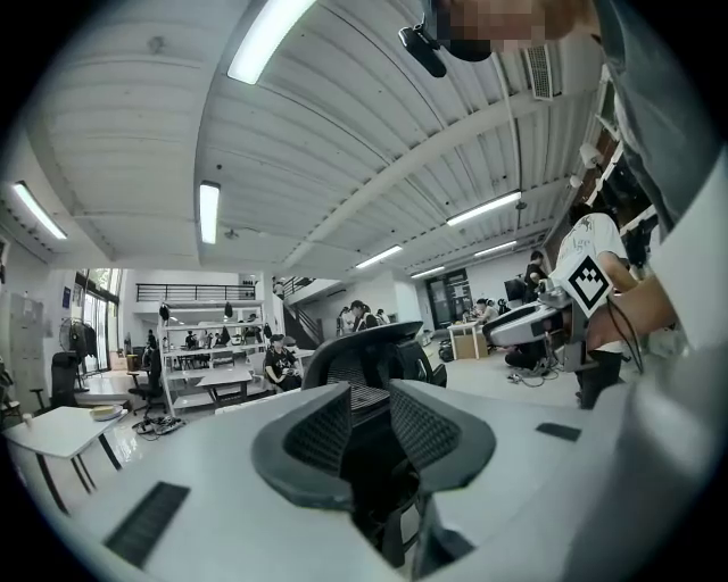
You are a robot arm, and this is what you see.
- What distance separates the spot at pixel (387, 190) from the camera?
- It's about 216.3 cm away.
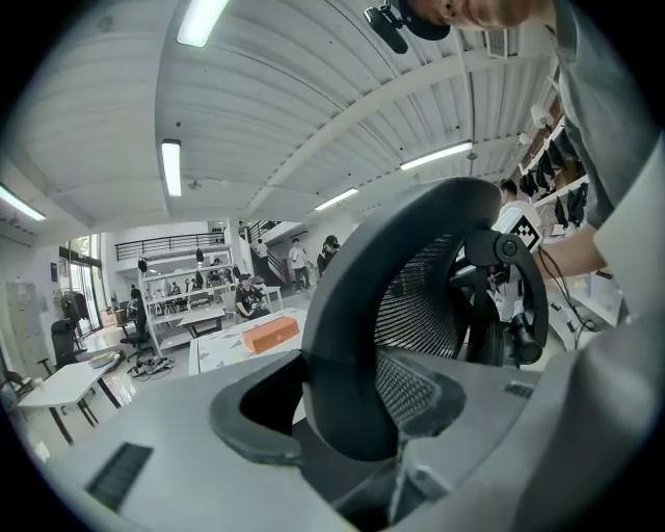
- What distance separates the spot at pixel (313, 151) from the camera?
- It's about 188.7 cm away.
